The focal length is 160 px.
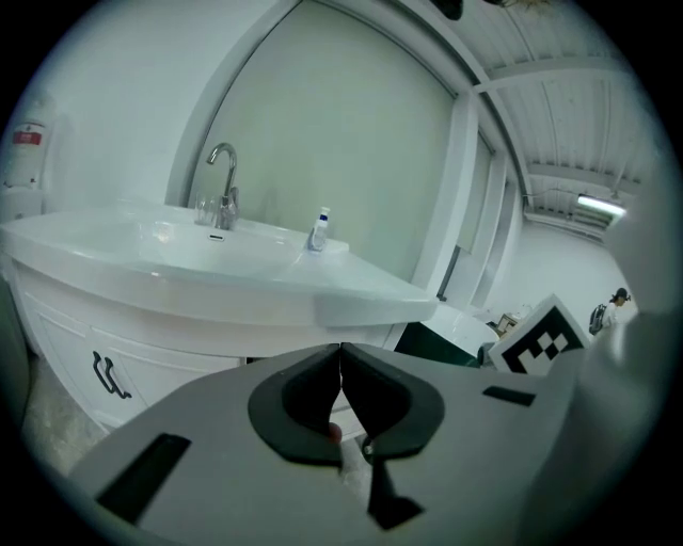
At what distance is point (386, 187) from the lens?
2.835ft

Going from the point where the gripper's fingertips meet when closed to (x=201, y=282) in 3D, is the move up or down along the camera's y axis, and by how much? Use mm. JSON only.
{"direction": "up", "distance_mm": 44}

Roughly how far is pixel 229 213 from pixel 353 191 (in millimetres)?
605

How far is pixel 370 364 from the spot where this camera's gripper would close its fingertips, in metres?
0.034

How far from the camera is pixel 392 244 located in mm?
1014

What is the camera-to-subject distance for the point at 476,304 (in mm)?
2004

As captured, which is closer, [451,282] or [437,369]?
[437,369]

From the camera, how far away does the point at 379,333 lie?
0.306 meters

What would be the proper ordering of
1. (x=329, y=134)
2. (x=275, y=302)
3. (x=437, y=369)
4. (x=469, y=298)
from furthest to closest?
(x=469, y=298)
(x=329, y=134)
(x=275, y=302)
(x=437, y=369)

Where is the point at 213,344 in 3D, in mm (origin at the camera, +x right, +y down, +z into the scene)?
(-175, 103, 179)

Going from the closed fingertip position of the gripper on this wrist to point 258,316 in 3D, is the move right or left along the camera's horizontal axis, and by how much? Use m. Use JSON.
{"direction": "left", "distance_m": 0.092}

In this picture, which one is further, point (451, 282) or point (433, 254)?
point (451, 282)

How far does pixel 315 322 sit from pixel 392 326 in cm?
19.9

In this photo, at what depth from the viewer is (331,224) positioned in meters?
0.807

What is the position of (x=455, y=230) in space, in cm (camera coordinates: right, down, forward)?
(87.5, -30.8, 104.6)

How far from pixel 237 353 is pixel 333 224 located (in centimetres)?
72.5

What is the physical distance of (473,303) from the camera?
2047 millimetres

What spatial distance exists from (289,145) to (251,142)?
0.172 metres

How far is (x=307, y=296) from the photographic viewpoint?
17.1cm

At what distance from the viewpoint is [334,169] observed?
719 millimetres

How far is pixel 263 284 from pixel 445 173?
1460 mm

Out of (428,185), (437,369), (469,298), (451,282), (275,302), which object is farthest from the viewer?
(451,282)

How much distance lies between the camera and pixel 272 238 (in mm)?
549

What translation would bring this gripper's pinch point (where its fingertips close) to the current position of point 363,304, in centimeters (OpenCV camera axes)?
(2.3, -1.0, 9.7)

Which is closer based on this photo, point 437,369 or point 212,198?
point 437,369

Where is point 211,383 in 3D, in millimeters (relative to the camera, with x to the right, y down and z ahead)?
(-59, 52, 54)

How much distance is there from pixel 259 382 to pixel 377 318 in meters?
0.190
